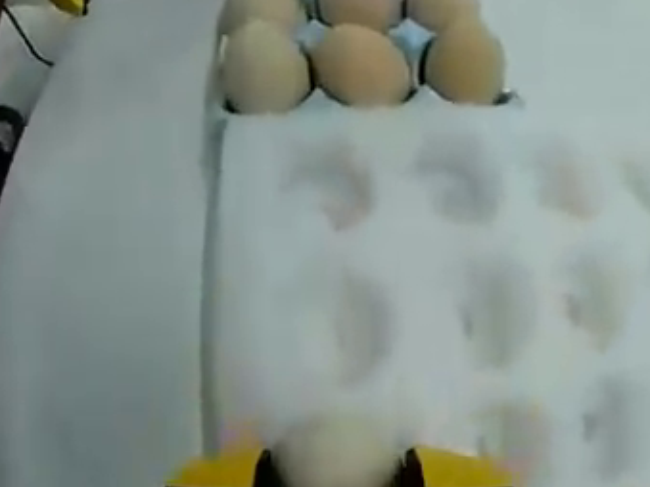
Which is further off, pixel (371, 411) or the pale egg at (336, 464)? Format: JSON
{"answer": "pixel (371, 411)"}
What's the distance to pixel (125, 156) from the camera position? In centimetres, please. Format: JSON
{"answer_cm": 20.4}
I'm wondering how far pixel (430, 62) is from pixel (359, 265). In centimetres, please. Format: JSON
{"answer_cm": 10.6}
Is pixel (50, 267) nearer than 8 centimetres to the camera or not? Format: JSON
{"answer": false}
